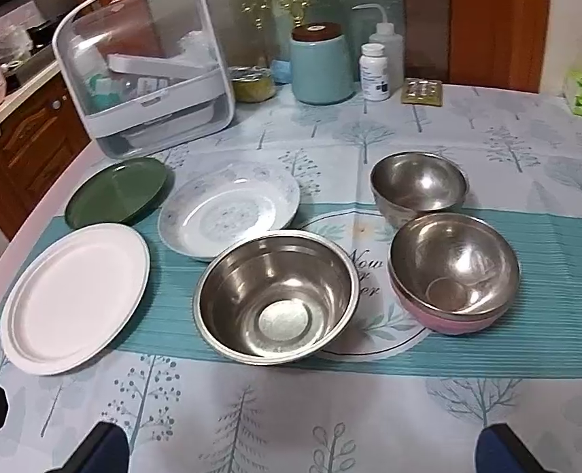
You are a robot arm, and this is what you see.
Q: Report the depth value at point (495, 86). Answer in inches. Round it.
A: 29 inches
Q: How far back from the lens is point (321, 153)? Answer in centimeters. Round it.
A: 60 centimeters
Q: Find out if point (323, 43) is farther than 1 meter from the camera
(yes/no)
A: no
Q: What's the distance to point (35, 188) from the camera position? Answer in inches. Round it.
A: 56 inches
